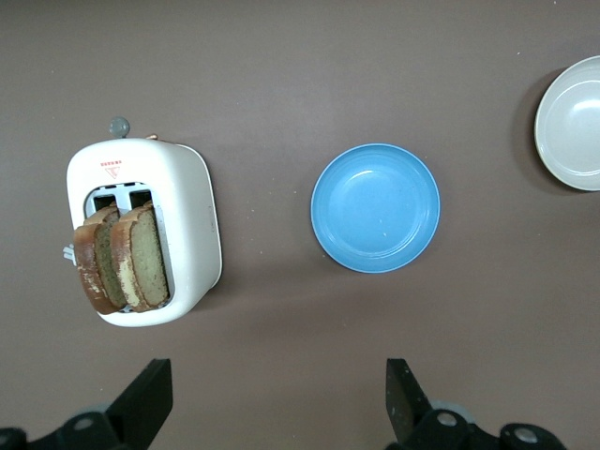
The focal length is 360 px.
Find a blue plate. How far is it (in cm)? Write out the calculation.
Pixel: (376, 196)
Endpoints: (375, 143), (375, 272)
Span in pixels = 272 - 143 = 129 px
Physical span ≈ 19.7 cm
Distance from the camera = focal length * physical span / span in pixels = 360 * 19.7 / 129 = 55.0 cm
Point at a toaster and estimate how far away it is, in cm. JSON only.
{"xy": [129, 172], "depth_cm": 40.5}
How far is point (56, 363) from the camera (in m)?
0.605
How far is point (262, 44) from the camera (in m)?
0.540
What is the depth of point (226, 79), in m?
0.546
